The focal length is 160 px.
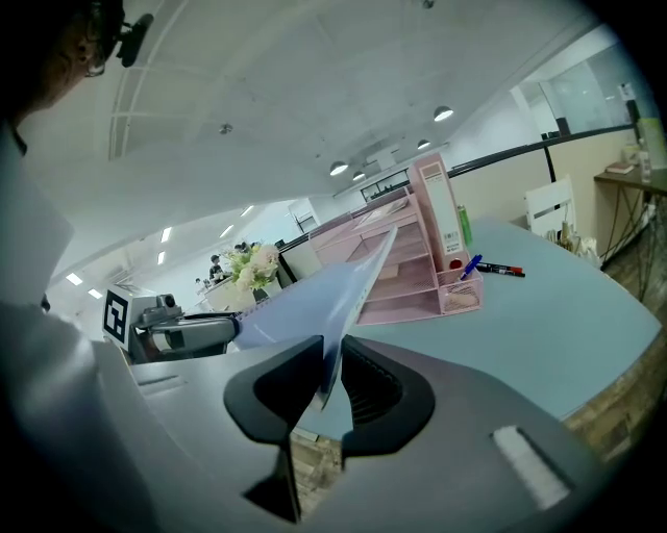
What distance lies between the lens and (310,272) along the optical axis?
108.7 centimetres

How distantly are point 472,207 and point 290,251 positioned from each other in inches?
43.78

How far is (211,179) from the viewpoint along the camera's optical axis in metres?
2.191

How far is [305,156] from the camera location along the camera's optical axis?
3957 millimetres

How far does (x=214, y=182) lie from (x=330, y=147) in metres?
3.510

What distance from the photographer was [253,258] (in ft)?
1.372

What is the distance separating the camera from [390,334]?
1.100ft

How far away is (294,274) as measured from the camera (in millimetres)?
1142

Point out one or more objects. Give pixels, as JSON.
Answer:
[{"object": "notebook", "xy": [302, 296]}]

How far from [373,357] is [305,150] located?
4.864 meters

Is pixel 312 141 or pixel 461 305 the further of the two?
pixel 312 141

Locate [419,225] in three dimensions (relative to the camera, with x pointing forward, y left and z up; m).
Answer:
(0.259, -0.152, 0.063)

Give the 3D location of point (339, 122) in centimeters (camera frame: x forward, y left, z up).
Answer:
(339.3, -11.2, 368.6)

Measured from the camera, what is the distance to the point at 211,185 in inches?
87.74

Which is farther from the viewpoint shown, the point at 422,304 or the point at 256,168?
the point at 256,168

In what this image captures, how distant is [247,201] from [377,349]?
379.7 cm

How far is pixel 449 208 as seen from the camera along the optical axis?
265 mm

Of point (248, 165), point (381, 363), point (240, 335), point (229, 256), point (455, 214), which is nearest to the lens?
point (381, 363)
